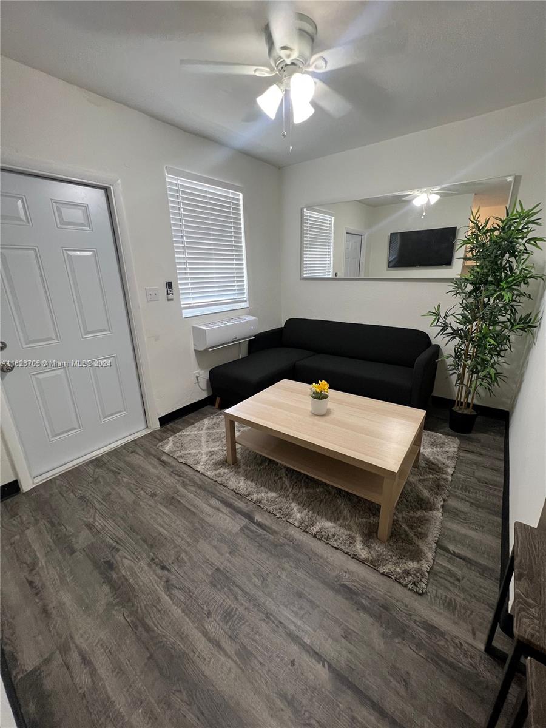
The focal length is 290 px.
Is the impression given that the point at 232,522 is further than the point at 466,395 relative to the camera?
No

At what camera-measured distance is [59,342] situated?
2039mm

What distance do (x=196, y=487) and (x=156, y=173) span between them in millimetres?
2493

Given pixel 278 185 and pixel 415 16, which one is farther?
pixel 278 185

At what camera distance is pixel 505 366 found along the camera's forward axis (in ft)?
8.50

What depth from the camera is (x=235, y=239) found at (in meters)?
3.20

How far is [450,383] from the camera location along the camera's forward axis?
115 inches

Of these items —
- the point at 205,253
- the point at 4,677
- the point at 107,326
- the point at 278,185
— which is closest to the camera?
the point at 4,677

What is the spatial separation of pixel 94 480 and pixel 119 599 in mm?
977

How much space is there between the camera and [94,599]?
1313 millimetres

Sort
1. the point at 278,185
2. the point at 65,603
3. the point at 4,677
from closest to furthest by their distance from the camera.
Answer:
1. the point at 4,677
2. the point at 65,603
3. the point at 278,185

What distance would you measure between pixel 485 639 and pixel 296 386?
68.1 inches

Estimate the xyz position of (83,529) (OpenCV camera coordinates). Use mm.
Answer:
(-1102, 961, 1667)

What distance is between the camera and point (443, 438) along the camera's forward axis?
243cm

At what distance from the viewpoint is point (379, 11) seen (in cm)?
134

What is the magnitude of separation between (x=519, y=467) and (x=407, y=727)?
1281mm

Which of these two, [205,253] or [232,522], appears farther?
[205,253]

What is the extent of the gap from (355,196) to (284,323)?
1685 mm

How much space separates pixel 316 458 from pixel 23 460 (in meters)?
1.97

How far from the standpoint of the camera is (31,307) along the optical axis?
6.16 feet

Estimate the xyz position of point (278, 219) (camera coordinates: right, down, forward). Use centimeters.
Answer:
(7, -186, 369)

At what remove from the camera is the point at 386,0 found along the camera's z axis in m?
1.28

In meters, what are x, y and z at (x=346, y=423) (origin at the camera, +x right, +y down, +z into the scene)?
(0.48, 0.38, 1.85)
